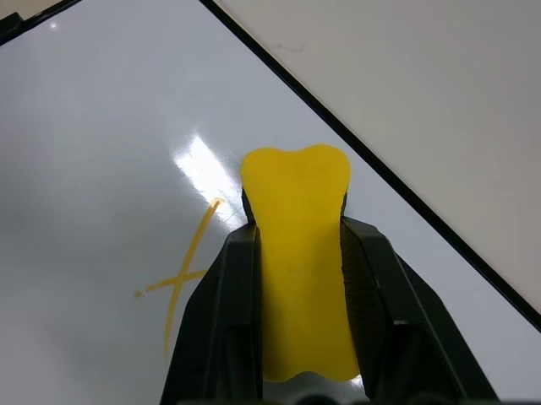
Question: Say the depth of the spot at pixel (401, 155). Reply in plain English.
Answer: The camera is separated from the spot at pixel (401, 155) by 4.7 inches.

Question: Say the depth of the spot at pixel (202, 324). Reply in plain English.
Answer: The camera is separated from the spot at pixel (202, 324) by 2.5 inches.

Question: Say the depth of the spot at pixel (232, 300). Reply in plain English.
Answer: The camera is separated from the spot at pixel (232, 300) by 2.6 inches.

